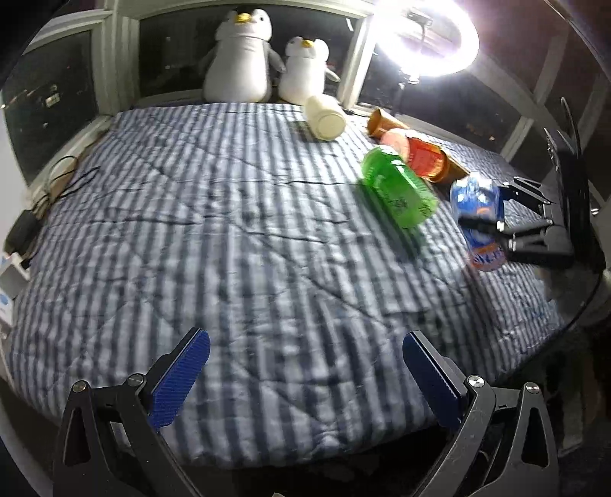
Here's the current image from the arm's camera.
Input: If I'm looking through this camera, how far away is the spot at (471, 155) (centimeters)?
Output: 61.1
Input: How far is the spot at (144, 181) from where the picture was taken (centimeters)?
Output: 26.6
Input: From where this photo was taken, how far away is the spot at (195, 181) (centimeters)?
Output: 28.0
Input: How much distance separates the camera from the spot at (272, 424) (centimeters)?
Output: 14.7
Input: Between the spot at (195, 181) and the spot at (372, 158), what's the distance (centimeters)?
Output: 25.0
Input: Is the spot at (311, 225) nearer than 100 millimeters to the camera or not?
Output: Nope.
